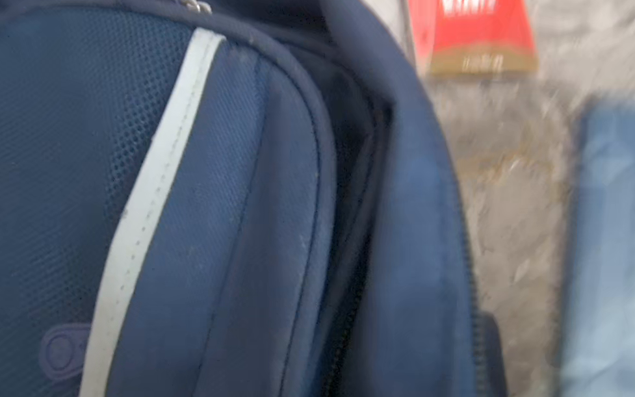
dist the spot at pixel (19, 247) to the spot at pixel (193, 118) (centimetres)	6.7
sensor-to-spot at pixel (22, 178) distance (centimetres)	13.4
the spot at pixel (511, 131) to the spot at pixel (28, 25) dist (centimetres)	26.0
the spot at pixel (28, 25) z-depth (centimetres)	15.2
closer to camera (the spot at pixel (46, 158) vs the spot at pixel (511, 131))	spot at pixel (46, 158)
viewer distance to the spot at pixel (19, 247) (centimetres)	12.9
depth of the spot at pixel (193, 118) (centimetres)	12.8
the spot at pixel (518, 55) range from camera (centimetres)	28.6
